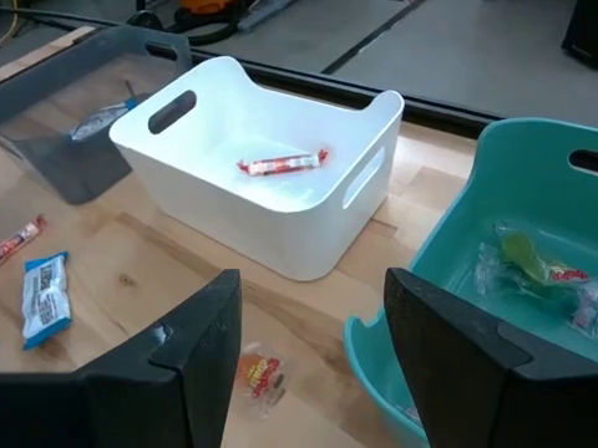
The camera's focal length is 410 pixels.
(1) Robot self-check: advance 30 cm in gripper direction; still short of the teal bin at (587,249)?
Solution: no
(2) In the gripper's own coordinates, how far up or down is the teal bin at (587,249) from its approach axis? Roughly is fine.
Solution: down by 5 cm
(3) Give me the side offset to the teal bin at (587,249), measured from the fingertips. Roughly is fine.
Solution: right by 19 cm
